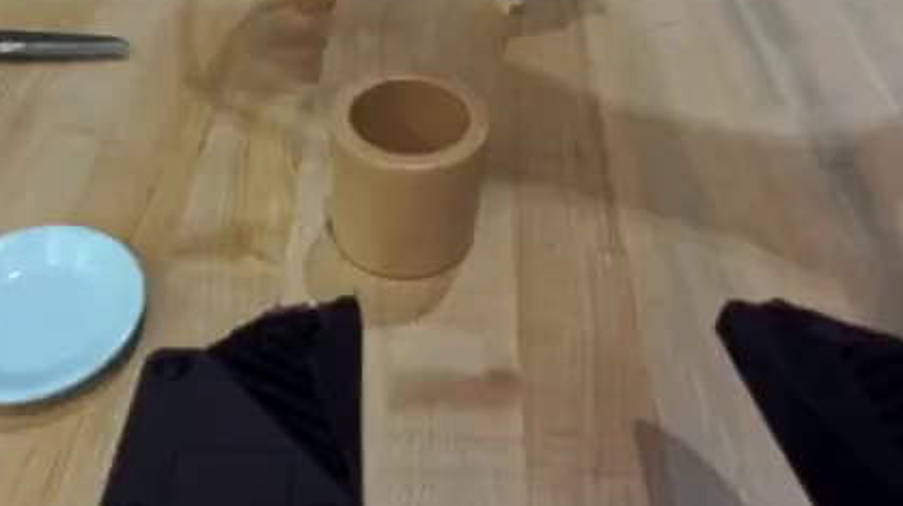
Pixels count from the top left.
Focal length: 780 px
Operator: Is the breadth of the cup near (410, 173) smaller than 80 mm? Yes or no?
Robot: Yes.
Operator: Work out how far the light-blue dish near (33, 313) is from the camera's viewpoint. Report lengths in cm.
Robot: 28.5 cm.
